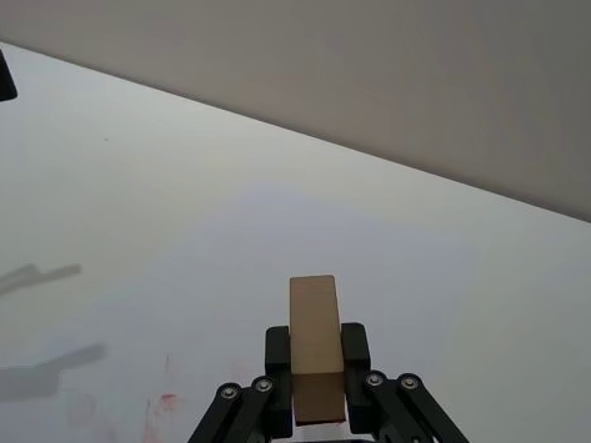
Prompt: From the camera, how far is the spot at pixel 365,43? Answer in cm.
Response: about 46.7cm

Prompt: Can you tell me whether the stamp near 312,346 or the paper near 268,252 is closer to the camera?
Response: the stamp

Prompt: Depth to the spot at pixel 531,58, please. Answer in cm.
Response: about 39.6cm

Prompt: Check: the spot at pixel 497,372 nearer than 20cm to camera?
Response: no

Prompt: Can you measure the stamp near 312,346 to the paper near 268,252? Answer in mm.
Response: about 216mm

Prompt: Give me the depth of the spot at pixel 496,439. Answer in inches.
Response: about 10.3in

